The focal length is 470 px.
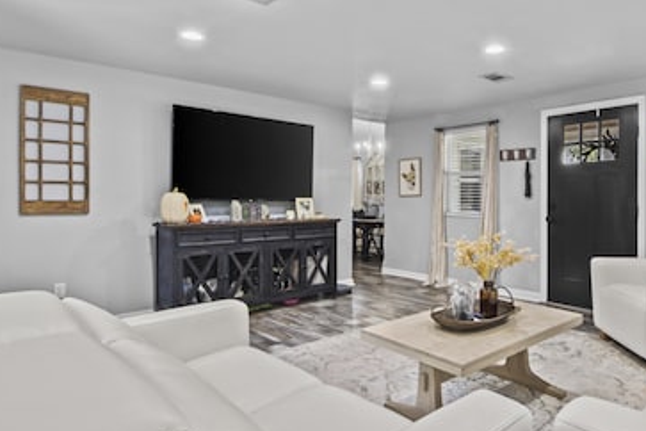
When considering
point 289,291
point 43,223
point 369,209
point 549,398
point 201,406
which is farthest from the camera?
point 369,209

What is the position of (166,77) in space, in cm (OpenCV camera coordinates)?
(-146, -134, 472)

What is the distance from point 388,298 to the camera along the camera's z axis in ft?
17.2

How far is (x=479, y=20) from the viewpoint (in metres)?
2.86

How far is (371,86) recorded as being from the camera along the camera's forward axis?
4.71 meters

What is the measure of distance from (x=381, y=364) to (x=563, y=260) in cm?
266

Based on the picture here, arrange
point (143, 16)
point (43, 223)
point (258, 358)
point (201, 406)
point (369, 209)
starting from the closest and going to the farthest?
1. point (201, 406)
2. point (258, 358)
3. point (143, 16)
4. point (43, 223)
5. point (369, 209)

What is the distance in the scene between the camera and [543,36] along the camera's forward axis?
3.07 meters

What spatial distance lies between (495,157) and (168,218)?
3.61m

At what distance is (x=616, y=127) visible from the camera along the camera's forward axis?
4.19m

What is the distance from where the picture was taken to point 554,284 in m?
4.72

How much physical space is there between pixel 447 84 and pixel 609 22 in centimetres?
184

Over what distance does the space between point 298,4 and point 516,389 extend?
2610 millimetres

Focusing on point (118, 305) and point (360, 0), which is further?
point (118, 305)

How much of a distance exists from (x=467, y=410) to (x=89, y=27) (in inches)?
137

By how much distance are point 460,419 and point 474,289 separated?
1590mm

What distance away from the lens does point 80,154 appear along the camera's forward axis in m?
4.40

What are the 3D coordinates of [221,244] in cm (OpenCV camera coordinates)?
(-91, 27, 461)

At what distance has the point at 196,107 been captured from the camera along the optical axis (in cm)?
488

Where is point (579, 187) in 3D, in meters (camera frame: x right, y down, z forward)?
(2.66, -0.29, 4.49)

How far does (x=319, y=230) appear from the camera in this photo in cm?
530

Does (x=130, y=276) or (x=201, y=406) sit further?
(x=130, y=276)

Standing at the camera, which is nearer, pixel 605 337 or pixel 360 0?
pixel 360 0
